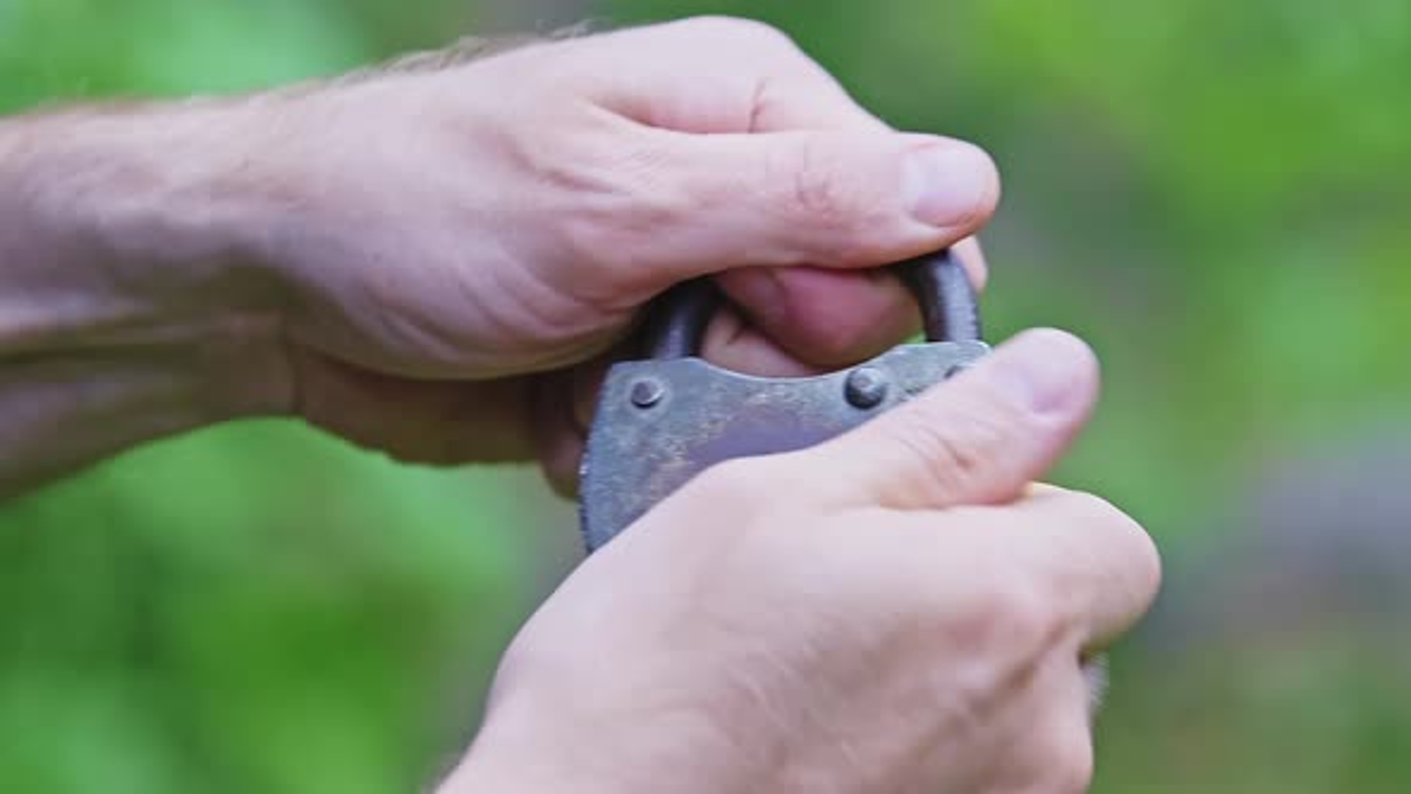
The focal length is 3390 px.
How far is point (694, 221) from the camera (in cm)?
55.8
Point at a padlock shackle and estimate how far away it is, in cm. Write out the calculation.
Pixel: (914, 273)
Edges: (649, 324), (974, 292)
Size in the image = √((974 − 649)² + (324 − 292)²) = 327 px
Physical size ≈ 5.4 cm
Depth = focal length × physical size ÷ size in the image = 3390 × 5.4 ÷ 327 = 56.0 cm
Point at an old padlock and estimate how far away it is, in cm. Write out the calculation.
Pixel: (752, 410)
Edges: (584, 462), (976, 309)
Size in the image = √((976 − 584)² + (462 − 309)²) = 421 px
Physical size ≈ 6.6 cm
Depth = focal length × physical size ÷ size in the image = 3390 × 6.6 ÷ 421 = 53.1 cm
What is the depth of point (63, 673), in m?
0.752
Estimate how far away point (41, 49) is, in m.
0.760
